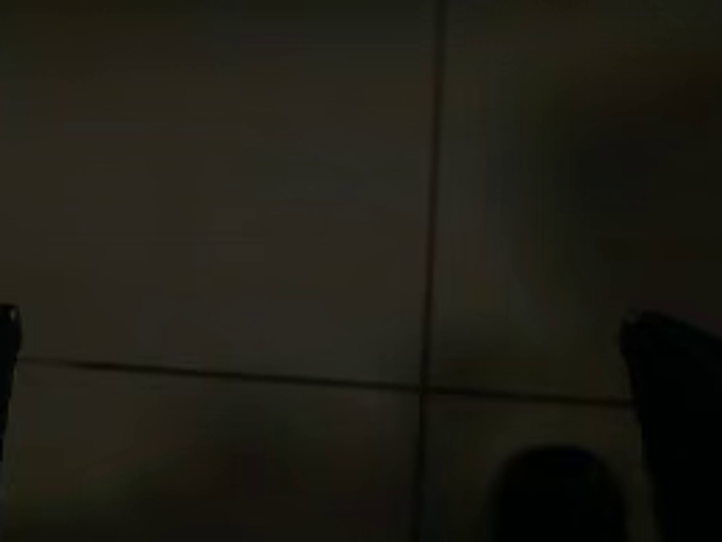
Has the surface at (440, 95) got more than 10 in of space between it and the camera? yes
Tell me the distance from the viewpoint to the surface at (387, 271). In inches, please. 24.7 in
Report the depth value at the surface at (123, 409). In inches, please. 24.8 in
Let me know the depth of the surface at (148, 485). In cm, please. 62.3 cm
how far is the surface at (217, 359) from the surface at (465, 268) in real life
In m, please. 0.148 m
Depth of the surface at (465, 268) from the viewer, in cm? 62.9 cm
